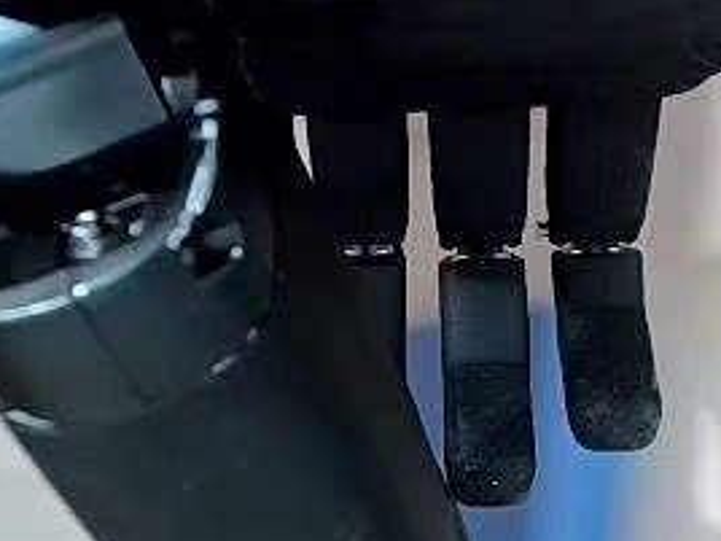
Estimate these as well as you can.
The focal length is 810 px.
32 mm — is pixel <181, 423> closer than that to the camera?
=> No
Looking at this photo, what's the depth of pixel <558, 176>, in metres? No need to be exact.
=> 0.13 m
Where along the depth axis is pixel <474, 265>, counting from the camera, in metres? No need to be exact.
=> 0.15 m
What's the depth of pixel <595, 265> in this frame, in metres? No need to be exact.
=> 0.14 m
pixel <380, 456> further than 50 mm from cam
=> Yes
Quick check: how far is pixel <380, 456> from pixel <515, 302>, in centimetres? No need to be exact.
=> 8 cm
